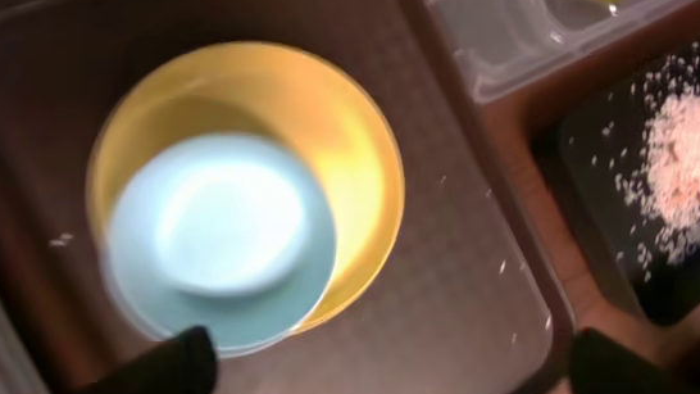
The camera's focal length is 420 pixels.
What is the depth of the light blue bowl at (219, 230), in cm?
24.2
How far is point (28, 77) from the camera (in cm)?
24.5
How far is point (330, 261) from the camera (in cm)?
26.1
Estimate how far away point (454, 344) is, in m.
0.308
